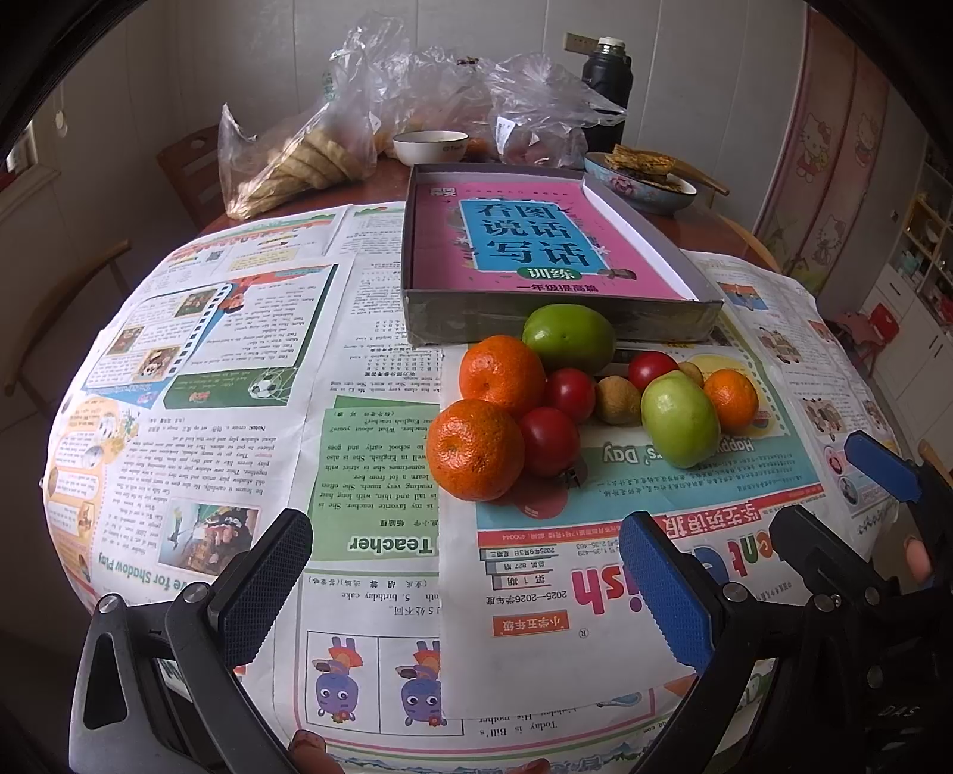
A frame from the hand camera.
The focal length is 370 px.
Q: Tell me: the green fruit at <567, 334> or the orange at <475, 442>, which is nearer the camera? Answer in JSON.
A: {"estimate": "orange"}
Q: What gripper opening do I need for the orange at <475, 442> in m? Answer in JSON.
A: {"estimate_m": 0.039}
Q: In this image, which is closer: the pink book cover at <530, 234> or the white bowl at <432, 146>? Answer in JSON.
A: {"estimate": "pink book cover"}
